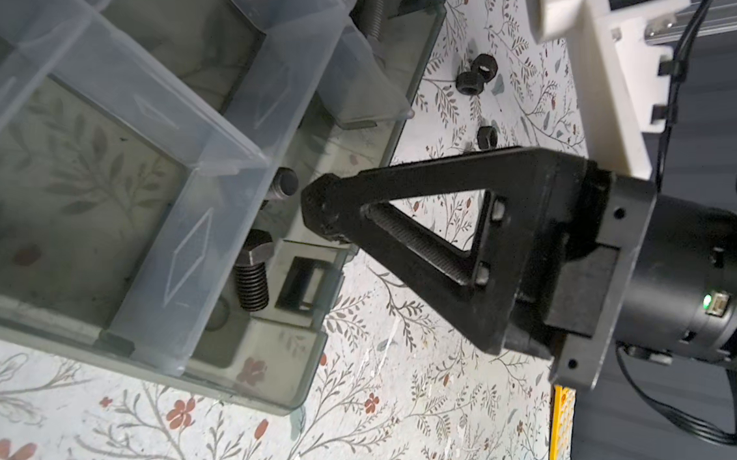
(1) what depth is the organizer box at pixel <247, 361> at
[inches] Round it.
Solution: I'd estimate 9 inches.
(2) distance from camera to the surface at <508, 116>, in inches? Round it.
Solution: The camera is 18 inches from the surface at <508, 116>.
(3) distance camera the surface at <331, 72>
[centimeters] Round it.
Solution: 23 centimeters.
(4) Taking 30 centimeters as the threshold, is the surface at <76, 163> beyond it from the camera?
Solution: no
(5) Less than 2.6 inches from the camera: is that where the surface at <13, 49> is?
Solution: no
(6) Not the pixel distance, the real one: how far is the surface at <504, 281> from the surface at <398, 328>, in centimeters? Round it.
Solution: Straight line: 19 centimeters.
